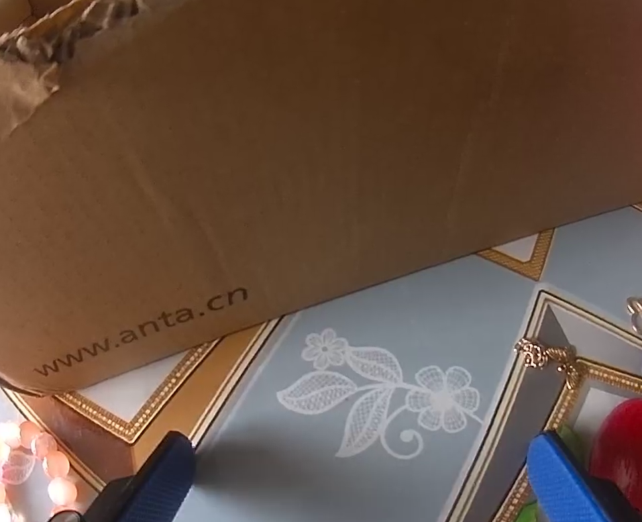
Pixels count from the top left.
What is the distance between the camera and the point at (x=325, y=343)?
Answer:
Its depth is about 129 mm.
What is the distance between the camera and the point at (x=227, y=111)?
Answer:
Its depth is about 70 mm.
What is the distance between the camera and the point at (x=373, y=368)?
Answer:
Its depth is about 122 mm.
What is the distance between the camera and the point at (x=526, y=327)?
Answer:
Its depth is about 125 mm.
